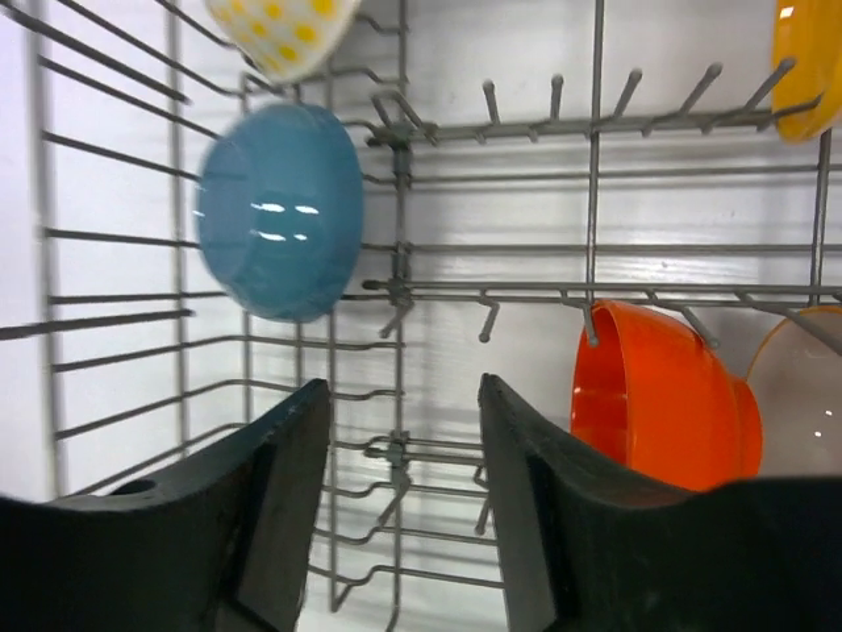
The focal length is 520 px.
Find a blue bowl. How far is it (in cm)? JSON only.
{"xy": [279, 200], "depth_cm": 22.8}
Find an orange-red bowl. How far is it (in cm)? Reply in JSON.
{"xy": [659, 404], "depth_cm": 19.1}
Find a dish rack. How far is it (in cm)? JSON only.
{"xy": [399, 128], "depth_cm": 30.6}
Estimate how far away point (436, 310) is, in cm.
33.3
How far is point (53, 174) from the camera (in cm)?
39.2
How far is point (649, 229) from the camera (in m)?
0.302
